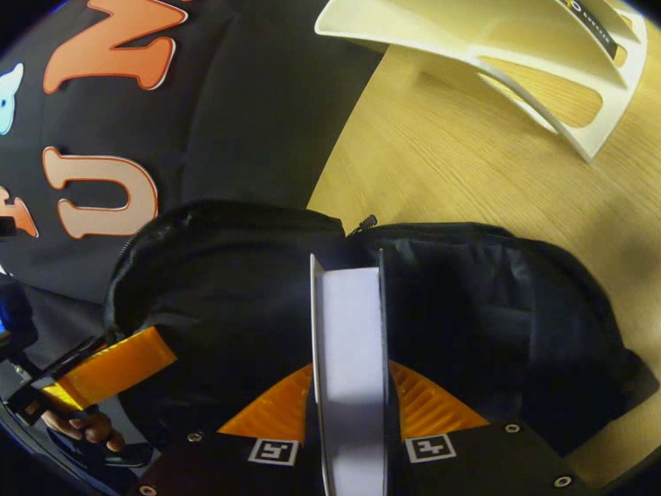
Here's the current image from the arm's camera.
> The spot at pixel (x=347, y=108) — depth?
514 millimeters
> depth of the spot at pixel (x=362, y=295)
129 millimeters
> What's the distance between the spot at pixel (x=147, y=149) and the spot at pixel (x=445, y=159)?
543 millimeters
